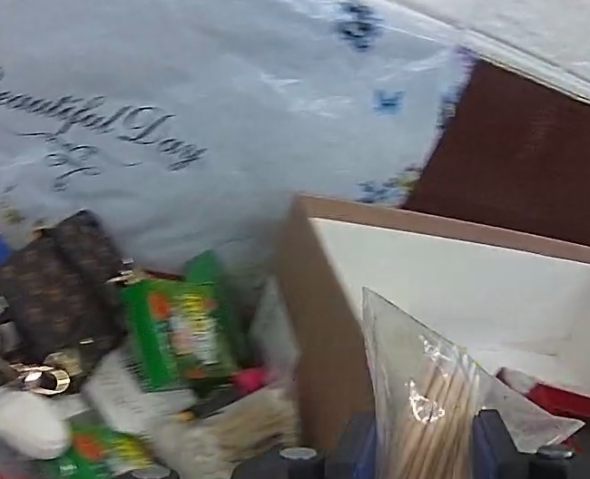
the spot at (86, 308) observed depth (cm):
34
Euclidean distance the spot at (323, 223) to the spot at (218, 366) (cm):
12
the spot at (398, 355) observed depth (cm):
15
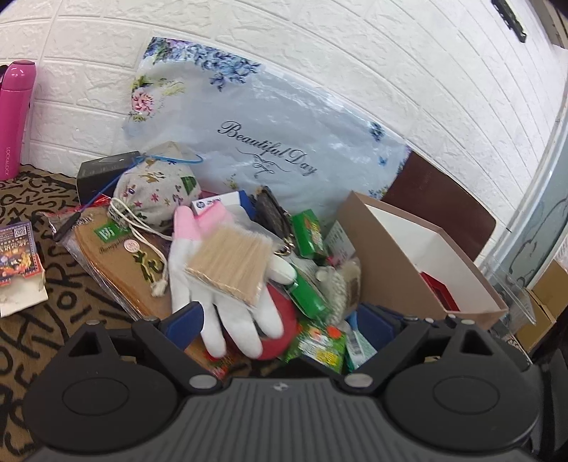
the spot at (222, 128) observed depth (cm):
36
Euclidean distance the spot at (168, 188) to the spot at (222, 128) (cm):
15
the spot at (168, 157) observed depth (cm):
29
